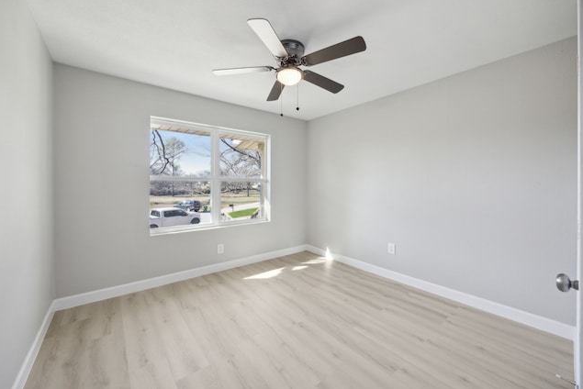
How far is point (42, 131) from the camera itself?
2.00 m

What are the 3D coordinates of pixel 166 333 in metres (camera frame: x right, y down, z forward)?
(-1.07, 1.19, 2.03)

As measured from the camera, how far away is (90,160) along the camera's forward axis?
2.51m

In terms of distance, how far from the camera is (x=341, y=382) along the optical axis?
1547 millimetres

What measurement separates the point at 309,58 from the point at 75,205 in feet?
8.84

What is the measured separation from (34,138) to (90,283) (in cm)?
156

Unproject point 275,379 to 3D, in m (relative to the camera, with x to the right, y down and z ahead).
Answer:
(-0.10, 1.22, 1.57)

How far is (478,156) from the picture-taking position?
243 centimetres

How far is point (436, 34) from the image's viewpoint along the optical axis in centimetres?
190

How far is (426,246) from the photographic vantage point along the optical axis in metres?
2.83

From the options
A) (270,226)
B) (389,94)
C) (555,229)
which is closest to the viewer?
(555,229)

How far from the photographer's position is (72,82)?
240 cm

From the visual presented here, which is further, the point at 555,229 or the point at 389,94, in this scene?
the point at 389,94

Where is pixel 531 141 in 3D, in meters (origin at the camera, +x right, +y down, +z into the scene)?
(2.15, -0.47, 2.14)

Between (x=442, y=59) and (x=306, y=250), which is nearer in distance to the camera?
(x=442, y=59)

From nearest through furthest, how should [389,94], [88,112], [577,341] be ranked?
1. [577,341]
2. [88,112]
3. [389,94]

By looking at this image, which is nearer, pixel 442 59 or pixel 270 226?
pixel 442 59

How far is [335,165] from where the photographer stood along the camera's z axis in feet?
12.9

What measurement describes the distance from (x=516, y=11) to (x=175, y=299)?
386 cm

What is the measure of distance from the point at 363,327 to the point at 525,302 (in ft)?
4.93

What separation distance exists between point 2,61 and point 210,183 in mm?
2242

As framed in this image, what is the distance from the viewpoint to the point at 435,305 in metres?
2.48

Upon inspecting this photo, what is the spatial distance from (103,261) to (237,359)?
1.90 m
